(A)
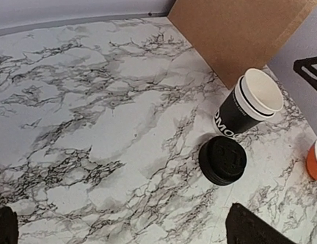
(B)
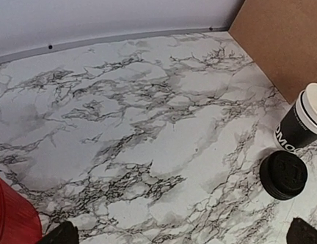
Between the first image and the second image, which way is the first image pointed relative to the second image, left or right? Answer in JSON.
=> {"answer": "right"}
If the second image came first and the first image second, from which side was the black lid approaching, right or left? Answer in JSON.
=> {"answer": "right"}
